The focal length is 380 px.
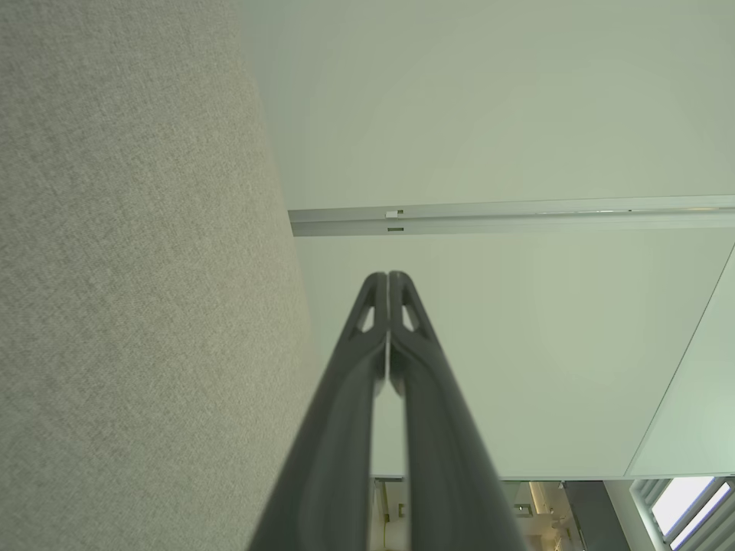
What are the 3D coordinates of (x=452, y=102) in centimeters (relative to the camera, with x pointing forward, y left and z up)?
(61.3, -14.4, 29.1)

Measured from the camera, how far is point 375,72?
0.597 meters

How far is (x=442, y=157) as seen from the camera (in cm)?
66.8

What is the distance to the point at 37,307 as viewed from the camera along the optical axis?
0.139 metres

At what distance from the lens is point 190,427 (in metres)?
0.233

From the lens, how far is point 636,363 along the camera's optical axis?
925 mm

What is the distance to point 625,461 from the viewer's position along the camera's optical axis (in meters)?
1.135

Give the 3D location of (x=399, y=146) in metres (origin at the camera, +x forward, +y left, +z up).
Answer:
(0.663, -0.058, 0.232)

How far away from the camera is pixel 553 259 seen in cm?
77.8

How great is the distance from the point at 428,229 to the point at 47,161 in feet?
2.204

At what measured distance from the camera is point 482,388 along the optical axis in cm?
101.1

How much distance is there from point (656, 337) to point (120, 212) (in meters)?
1.091

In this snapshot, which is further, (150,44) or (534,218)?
(534,218)

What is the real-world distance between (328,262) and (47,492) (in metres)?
0.716

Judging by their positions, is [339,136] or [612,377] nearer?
[339,136]

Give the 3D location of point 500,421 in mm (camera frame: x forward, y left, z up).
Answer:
(1070, -384, -421)

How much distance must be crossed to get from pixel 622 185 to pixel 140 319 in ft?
2.587

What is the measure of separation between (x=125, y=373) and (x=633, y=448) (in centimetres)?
139.3

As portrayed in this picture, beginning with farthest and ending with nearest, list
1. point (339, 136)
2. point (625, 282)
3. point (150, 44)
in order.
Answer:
point (625, 282), point (339, 136), point (150, 44)

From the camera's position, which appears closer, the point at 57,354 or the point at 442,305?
the point at 57,354

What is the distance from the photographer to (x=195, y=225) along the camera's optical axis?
23.9cm

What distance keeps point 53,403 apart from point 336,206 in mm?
640

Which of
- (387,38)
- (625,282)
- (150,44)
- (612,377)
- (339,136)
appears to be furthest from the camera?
(612,377)
